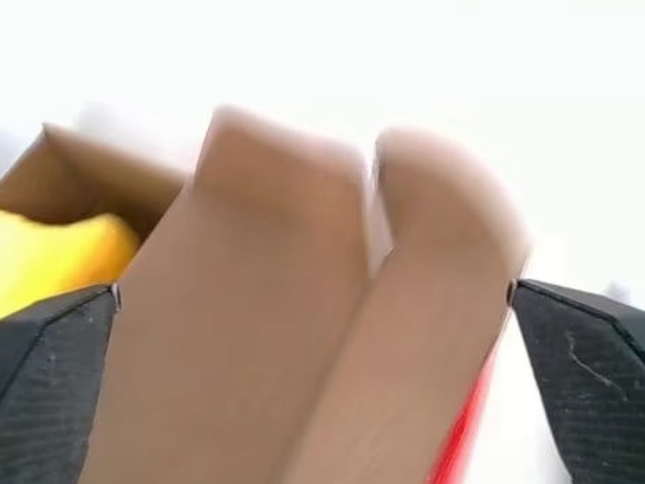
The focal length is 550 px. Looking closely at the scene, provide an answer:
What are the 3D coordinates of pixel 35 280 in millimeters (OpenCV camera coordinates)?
(-108, 14, 199)

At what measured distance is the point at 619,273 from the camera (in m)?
0.259

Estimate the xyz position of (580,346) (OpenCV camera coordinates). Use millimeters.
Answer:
(37, 15, 80)

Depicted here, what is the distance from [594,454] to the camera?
7.7cm

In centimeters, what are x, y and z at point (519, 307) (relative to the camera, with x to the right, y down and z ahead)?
(3.5, 1.2, 10.0)

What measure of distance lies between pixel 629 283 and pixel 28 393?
0.260m

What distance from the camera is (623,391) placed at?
0.071 m

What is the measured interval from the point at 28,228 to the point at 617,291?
257 millimetres

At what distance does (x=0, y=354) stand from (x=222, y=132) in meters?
0.180

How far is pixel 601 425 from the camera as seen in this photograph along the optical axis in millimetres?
76

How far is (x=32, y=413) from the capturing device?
0.065 metres

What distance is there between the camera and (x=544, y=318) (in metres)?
0.091

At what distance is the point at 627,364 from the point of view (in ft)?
0.231

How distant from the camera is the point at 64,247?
0.692 feet

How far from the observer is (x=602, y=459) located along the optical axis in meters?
0.075
